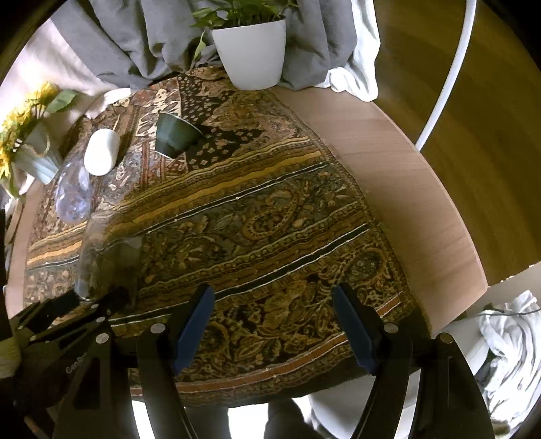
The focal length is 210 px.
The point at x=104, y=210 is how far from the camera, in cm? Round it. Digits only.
24
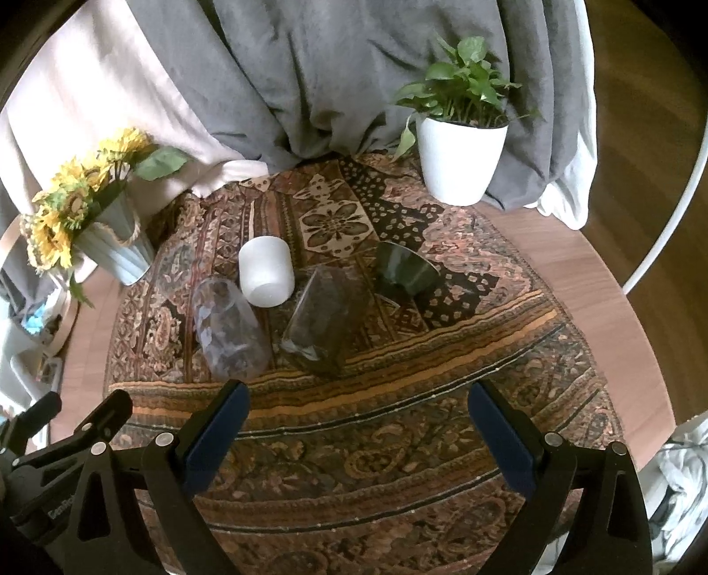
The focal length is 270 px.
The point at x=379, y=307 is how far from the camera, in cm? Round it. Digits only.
32
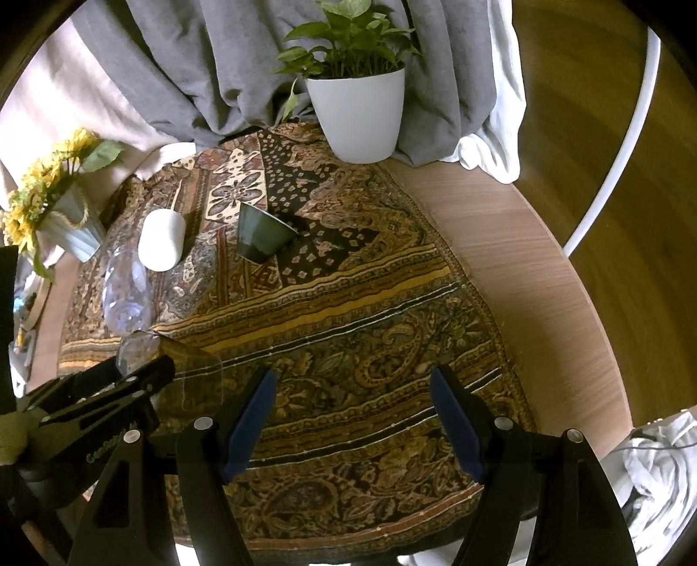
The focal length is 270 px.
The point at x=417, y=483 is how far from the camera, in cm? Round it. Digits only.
17
